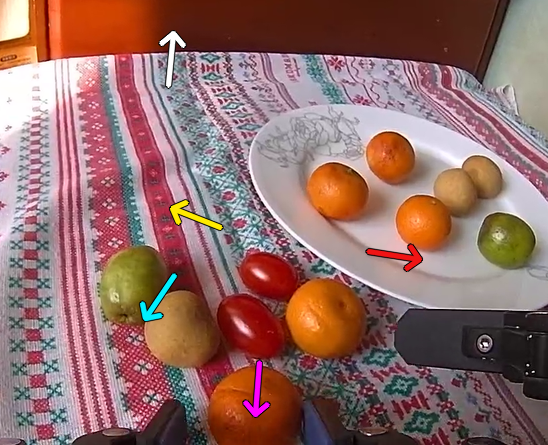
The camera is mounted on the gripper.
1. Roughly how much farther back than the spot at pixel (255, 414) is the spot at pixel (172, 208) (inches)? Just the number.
4.4
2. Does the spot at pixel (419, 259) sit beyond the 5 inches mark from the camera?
Yes.
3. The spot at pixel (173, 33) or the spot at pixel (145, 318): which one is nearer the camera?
spot at pixel (145, 318)
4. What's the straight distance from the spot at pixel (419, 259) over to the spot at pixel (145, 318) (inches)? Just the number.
5.6
